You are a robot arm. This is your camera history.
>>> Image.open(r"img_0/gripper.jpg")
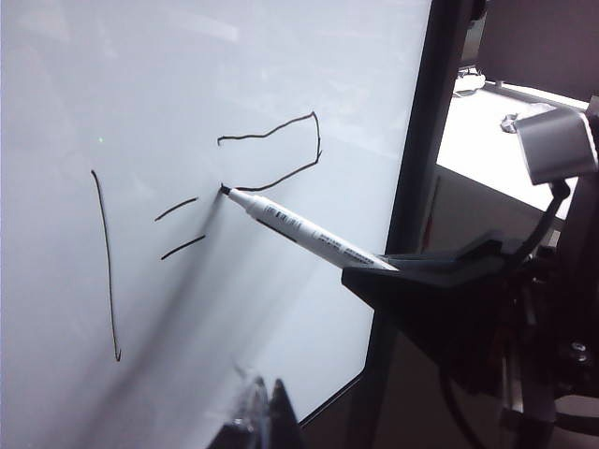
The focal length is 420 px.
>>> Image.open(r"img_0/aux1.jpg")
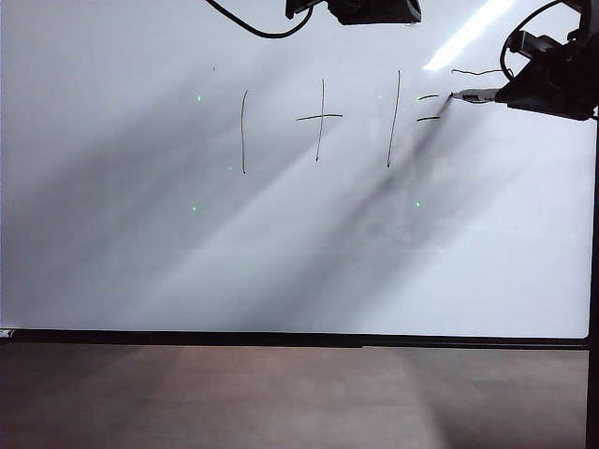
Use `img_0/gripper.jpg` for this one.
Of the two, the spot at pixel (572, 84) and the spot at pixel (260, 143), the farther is the spot at pixel (572, 84).
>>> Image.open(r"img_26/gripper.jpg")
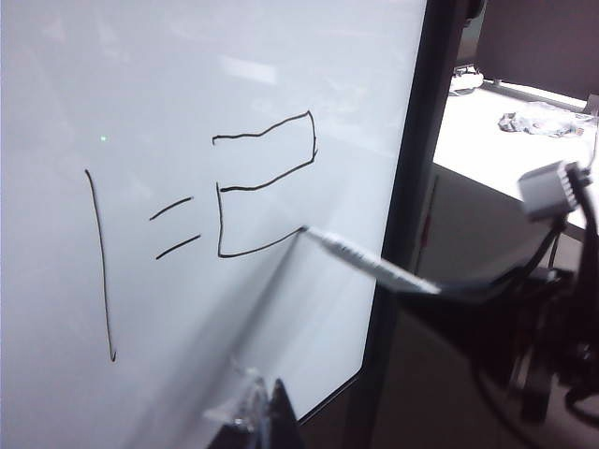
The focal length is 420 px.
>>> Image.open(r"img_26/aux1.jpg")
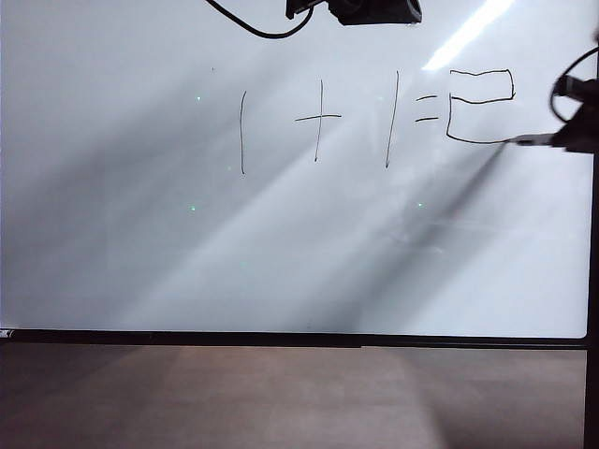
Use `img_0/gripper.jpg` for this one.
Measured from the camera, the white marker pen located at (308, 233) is 9.5 inches away.
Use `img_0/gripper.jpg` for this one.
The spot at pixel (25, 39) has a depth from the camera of 6.5 inches.
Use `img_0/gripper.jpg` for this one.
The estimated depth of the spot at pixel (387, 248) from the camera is 17.7 inches.
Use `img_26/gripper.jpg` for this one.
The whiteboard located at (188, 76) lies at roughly 8.6 inches from the camera.
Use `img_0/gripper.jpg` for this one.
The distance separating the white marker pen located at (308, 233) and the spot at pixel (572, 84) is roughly 54.6 inches.
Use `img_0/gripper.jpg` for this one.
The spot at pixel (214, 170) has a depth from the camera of 9.9 inches.
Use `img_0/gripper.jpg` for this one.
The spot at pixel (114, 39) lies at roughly 7.4 inches from the camera.
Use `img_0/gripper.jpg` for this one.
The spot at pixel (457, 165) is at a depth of 36.1 inches.
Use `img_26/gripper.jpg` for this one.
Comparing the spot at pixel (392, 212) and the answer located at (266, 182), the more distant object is the spot at pixel (392, 212).
